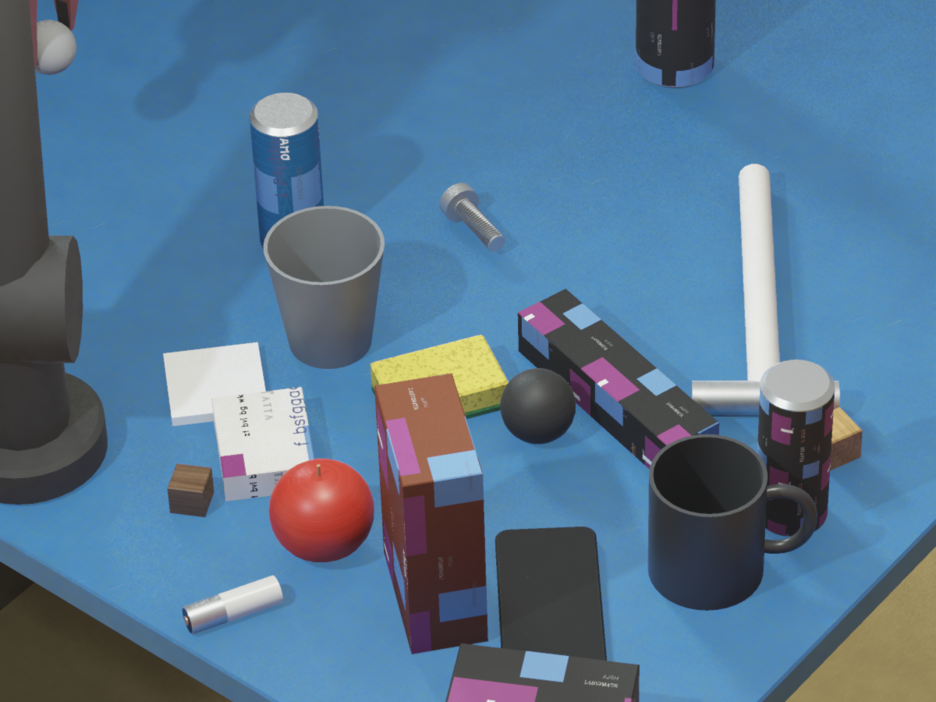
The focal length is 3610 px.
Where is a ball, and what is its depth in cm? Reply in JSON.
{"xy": [54, 47], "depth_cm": 280.2}
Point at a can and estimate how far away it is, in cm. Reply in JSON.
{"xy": [285, 157], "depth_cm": 280.0}
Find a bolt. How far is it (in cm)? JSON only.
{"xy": [467, 211], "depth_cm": 288.2}
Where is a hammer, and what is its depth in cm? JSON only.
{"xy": [754, 303], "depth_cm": 278.7}
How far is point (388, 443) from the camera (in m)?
2.486
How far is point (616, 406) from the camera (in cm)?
269.0
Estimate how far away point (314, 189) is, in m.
2.835
